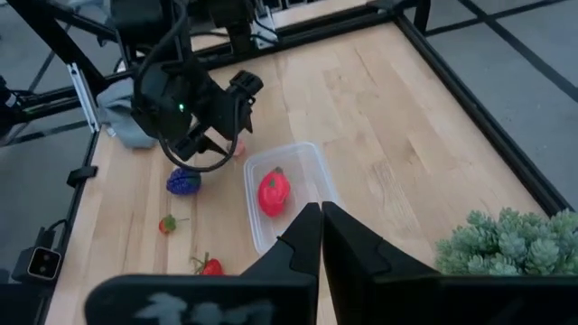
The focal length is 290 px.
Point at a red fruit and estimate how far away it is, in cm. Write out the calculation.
Position in the image: (274, 192)
Opposite edges: (265, 213), (281, 170)
Span in pixels = sqrt((281 - 265)**2 + (213 - 170)**2) = 46 px
True span ~ 6.9 cm
Depth = focal length * true span / span in pixels = 290 * 6.9 / 46 = 43.5 cm
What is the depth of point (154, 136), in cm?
36.9
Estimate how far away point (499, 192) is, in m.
0.413
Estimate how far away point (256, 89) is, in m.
0.474
